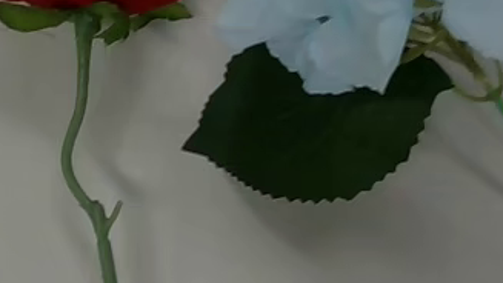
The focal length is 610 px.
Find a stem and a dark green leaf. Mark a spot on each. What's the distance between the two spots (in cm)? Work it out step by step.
Stem: at (86, 29), depth ~ 25.0 cm
Dark green leaf: at (263, 125), depth ~ 26.6 cm
Gap in the image plane ~ 8.5 cm
Depth gap = 26.6 - 25.0 = 1.6 cm
Distance = sqrt(gap in the image plane**2 + depth gap**2) = sqrt(8.5**2 + 1.6**2) = 8.6 cm
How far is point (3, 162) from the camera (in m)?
0.273
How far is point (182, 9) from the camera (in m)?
0.281
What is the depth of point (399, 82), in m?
0.235
